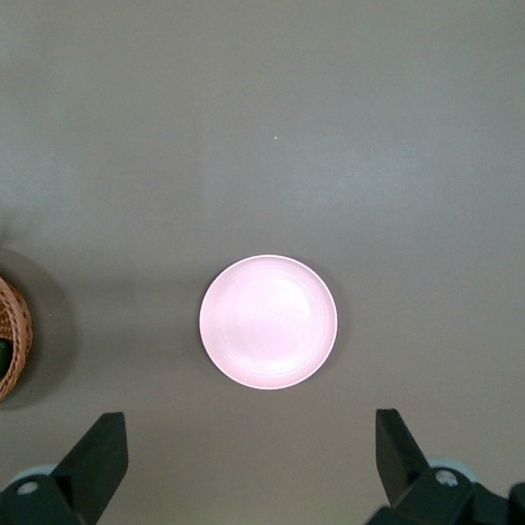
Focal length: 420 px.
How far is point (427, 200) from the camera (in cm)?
61.1
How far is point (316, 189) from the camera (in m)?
0.610
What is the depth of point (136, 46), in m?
0.590
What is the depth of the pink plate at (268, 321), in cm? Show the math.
True size ≈ 19.9 cm
Edges: (199, 322), (337, 322)
Size in pixels = 337 - 199 = 138 px
Distance from the camera = focal length × true size / size in pixels = 420 × 19.9 / 138 = 60.6 cm
